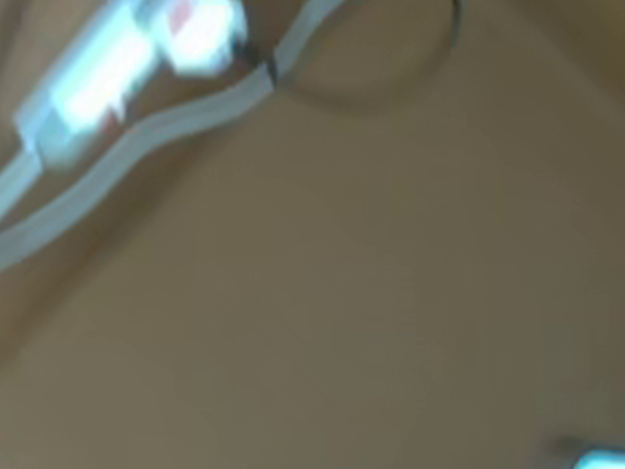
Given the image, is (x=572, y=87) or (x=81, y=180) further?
(x=572, y=87)

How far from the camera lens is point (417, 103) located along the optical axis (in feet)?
3.04

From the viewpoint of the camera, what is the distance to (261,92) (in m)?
0.91

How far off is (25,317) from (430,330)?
421mm

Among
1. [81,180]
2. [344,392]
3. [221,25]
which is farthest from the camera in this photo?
[344,392]

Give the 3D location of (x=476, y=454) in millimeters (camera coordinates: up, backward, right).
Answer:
(-226, -923, 164)

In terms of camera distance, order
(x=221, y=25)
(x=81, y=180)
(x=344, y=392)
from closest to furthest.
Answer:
(x=221, y=25) → (x=81, y=180) → (x=344, y=392)

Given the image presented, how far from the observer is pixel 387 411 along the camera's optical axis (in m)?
0.92

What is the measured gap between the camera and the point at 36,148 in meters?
0.52

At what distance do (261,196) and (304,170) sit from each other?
5.3 cm

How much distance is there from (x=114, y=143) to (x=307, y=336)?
0.34m

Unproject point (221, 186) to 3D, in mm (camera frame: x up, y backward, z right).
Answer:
(52, -928, -100)

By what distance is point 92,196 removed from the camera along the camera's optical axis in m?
0.74

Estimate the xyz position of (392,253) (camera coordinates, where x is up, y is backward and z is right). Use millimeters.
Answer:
(-20, -923, 80)

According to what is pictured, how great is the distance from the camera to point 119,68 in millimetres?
503

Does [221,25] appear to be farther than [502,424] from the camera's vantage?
No

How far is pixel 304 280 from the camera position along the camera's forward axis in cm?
92.3

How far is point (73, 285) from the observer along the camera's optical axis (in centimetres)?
92.2

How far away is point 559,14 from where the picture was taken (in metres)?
0.87

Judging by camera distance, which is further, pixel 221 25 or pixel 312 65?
pixel 312 65

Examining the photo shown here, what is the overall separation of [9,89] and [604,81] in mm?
639

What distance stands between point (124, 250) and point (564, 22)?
0.50 meters

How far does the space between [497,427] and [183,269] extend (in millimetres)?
363
